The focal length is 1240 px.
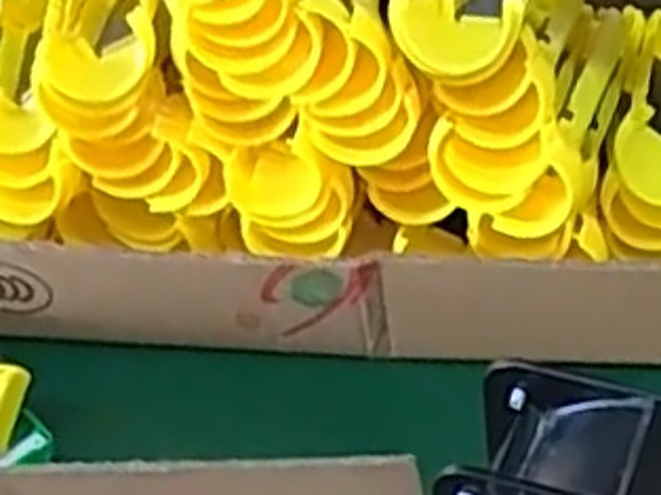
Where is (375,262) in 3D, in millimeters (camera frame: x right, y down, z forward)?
(22, 7, 598)

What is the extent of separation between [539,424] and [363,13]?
22.6cm

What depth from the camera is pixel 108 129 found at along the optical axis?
2.068 feet

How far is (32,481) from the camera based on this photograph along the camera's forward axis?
1.844ft

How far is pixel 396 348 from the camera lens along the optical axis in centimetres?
63.6

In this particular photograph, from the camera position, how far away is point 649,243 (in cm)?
60.4

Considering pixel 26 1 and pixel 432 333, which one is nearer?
pixel 432 333

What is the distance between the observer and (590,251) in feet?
1.936

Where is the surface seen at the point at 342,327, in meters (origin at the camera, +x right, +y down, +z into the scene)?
(0.006, 0.040, 0.630)

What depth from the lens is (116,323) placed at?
0.670 m

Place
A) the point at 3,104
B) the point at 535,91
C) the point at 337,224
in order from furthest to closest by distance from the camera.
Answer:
the point at 3,104 > the point at 337,224 > the point at 535,91

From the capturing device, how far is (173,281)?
0.627 m

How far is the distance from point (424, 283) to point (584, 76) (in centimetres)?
13.1

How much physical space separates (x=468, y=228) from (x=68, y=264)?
0.670 ft

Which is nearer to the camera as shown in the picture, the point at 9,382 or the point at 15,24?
the point at 9,382

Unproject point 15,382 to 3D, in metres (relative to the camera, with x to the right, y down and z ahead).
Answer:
(-0.147, 0.063, 0.605)

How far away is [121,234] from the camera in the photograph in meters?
0.693

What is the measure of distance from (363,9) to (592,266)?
0.162m

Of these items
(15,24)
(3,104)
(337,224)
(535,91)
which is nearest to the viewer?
(535,91)

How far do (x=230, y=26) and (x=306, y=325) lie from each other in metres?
0.163

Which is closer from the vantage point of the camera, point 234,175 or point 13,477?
point 13,477

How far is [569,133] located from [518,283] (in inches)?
3.06

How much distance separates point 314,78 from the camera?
0.569 meters
